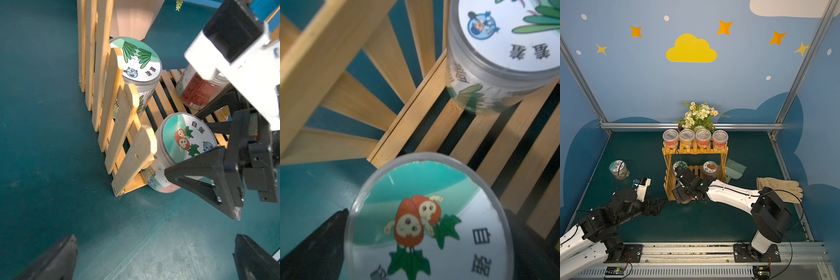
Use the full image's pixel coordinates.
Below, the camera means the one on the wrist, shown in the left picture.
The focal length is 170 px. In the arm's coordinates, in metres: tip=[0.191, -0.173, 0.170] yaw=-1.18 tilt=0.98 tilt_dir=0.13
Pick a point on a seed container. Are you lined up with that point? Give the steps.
Seed container: pixel (182, 136)
Where the gripper would land, going straight down: (113, 236)
Offset right in the image ≈ 0.052 m
Offset up in the image ≈ 0.097 m
Image right, in the arm's axes = (cos(yaw), sin(yaw)) = (cos(-1.18), sin(-1.18)) = (0.381, -0.925)
Image up, in the arm's axes = (-sin(yaw), cos(yaw)) = (0.925, 0.381)
Move = offset right × image right + offset up × image up = 0.052 × (0.381, -0.925) + 0.097 × (0.925, 0.381) = (0.110, -0.011) m
Goal = tip + move = (0.191, -0.173) + (0.110, -0.011) = (0.301, -0.184) m
Length of the move = √(0.110² + (-0.011)²) = 0.111 m
Lined up (within 0.02 m)? 0.111 ≥ 0.02, so no
